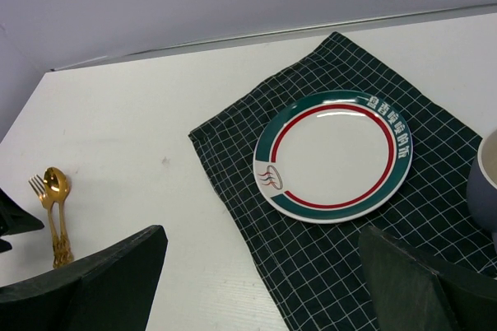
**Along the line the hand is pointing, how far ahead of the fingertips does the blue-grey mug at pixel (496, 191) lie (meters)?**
0.083 meters

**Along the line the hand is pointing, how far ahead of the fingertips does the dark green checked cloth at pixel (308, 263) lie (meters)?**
0.093 meters

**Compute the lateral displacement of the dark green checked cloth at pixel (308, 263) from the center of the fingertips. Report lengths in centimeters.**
Right by 5.3 centimeters

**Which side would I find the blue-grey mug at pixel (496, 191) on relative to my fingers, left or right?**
Right

